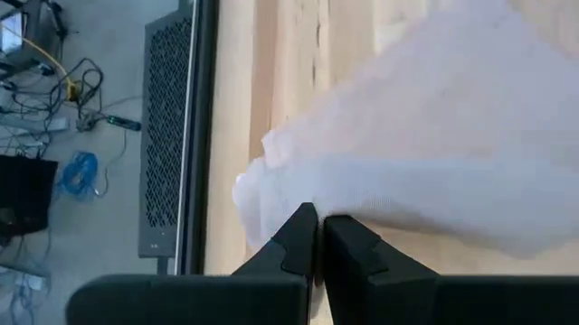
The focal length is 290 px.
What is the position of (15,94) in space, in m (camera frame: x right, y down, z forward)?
(-2.130, -0.550, 2.239)

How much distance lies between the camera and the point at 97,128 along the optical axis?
5.871 feet

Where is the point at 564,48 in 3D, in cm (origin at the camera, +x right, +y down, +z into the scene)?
(18.9, -8.1, 20.2)

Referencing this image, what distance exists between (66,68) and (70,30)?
0.301 meters

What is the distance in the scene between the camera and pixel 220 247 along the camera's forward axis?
30.4 cm

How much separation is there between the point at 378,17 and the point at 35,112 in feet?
8.757

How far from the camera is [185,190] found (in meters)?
0.314

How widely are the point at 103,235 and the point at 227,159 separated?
5.561 feet

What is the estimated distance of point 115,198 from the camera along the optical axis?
1631 millimetres

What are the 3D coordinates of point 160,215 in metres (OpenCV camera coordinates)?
(-0.291, 0.111, 0.648)

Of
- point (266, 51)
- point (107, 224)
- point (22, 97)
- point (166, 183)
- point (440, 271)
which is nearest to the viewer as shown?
point (440, 271)

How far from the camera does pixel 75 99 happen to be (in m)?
1.924

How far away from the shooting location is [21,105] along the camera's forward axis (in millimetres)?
2174

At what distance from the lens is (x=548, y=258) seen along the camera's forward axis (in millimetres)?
189

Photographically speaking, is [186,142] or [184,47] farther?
[184,47]

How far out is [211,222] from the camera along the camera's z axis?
313 millimetres

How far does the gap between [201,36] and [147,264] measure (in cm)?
142.6

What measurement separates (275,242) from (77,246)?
2.142 m

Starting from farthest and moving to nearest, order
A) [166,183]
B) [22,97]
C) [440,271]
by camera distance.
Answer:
[22,97]
[166,183]
[440,271]

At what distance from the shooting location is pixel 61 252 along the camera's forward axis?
5.876 ft

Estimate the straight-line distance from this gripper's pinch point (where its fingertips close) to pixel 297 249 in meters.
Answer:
0.043

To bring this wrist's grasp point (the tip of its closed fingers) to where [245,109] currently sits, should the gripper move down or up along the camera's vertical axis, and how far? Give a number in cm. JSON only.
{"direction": "up", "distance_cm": 7.9}

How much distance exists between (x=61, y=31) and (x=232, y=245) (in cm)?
266.4

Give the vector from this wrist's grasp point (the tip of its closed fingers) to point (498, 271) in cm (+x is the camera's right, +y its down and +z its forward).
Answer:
(13.3, 5.4, 9.1)

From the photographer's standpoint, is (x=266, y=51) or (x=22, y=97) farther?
(x=22, y=97)

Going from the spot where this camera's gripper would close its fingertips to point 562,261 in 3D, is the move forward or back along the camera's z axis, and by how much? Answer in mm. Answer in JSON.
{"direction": "forward", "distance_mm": 77}

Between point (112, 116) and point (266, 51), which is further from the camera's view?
point (112, 116)
